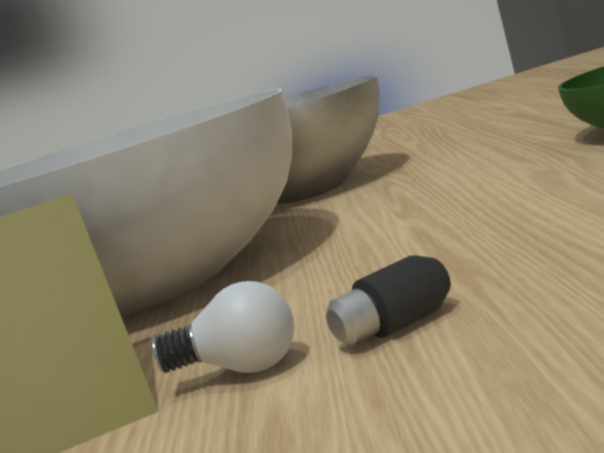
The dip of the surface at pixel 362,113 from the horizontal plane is 71 deg.
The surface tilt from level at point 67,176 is 89 deg.
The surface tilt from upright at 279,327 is 0 deg.
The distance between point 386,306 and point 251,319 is 4.3 centimeters.
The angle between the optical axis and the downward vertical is 78 deg.
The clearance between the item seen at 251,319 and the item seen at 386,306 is 1.1 centimeters.
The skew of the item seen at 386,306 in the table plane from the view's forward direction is 63 deg.
